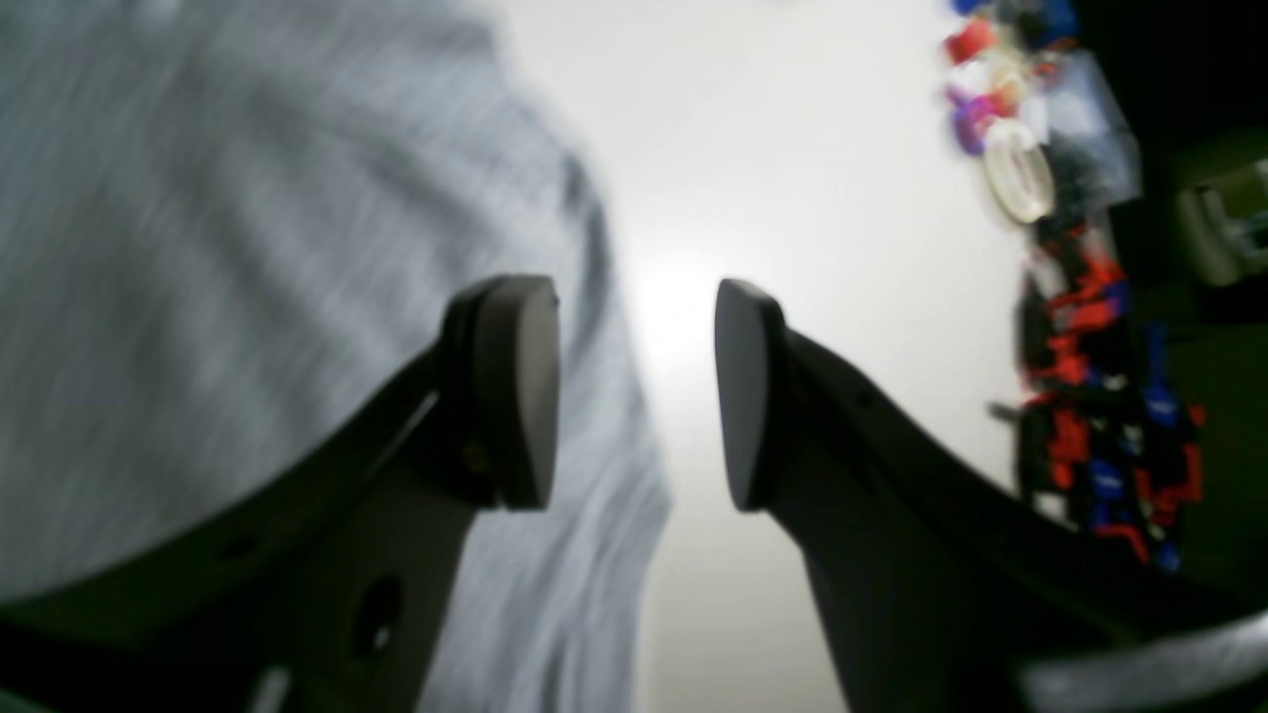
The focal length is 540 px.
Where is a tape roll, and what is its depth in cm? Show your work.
Location: (1021, 179)
Edges: (993, 122), (1039, 219)
Size in the image = √((1039 - 993)² + (219 - 122)²) = 107 px
True size ≈ 11.9 cm
Distance = focal length × true size / size in the image = 540 × 11.9 / 107 = 60.1 cm
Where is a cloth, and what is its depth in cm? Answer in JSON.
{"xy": [249, 197], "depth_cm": 17.8}
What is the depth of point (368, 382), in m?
0.189
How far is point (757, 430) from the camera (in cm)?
9.0
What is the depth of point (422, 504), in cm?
7.9
